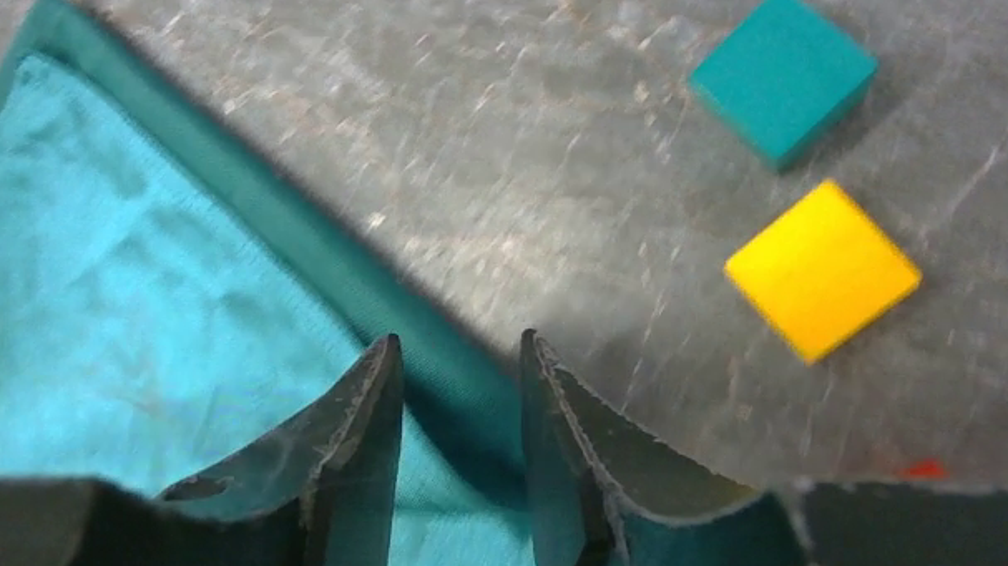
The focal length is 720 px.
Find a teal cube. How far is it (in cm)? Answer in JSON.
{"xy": [781, 78], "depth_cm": 13.9}
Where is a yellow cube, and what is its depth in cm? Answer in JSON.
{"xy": [821, 273], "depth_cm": 13.5}
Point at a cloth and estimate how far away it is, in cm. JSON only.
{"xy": [102, 339], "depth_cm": 24.1}
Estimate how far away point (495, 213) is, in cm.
18.8
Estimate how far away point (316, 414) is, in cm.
10.1
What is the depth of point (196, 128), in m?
0.223
